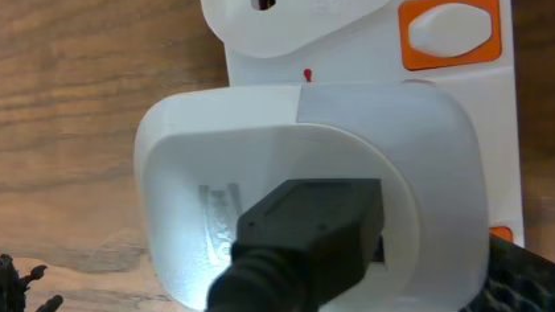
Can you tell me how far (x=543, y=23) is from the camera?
114 millimetres

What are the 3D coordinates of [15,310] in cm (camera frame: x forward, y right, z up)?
(8.9, -5.8, -3.4)

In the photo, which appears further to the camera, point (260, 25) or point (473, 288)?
point (260, 25)

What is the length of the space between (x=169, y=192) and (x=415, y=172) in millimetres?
45

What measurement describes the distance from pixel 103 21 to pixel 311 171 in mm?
110

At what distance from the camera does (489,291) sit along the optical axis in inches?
3.46

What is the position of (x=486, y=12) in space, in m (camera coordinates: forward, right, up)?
(0.097, 0.045, 0.031)

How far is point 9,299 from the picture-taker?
0.283ft

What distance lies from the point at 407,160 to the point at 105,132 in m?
0.12

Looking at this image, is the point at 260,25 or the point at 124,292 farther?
the point at 124,292

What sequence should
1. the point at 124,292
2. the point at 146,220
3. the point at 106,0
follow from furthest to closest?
the point at 124,292 → the point at 106,0 → the point at 146,220

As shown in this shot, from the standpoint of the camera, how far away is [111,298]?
0.17m

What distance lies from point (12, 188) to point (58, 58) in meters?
0.06

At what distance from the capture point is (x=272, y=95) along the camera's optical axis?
7.8cm

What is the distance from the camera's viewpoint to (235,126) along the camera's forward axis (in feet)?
0.25

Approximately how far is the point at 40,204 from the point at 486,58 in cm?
16.7

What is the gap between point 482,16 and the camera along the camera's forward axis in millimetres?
97

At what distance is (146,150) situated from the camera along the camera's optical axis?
0.280 feet

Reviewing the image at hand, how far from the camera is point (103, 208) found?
163 mm

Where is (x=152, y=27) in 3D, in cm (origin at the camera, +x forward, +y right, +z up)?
(14.0, -4.3, 4.4)

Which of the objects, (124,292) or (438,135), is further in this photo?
(124,292)

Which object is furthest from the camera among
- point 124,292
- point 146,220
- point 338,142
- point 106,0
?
point 124,292
